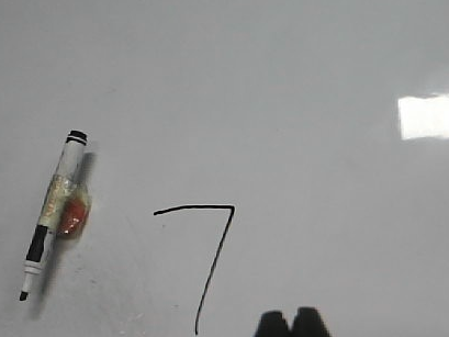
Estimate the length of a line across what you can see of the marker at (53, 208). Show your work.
Physical span ~ 13.6 cm
Opposite edges: (23, 300), (79, 132)
Apparent span = sqrt((79 - 23)**2 + (300 - 132)**2) = 177 px
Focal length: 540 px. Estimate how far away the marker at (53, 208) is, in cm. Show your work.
Depth = focal length * physical span / apparent span = 540 * 13.6 / 177 = 41.5 cm
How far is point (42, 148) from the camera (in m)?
0.48
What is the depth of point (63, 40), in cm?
51.7
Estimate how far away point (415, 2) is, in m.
0.39
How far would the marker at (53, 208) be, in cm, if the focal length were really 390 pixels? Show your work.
Depth = focal length * physical span / apparent span = 390 * 13.6 / 177 = 30.0 cm
